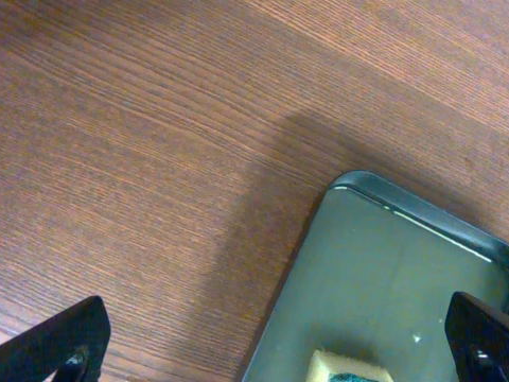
State whether the green tray at (x=406, y=265) appears left or right of the gripper. Tell me briefly.
Measured against the claw, the green tray at (x=406, y=265) lies right.
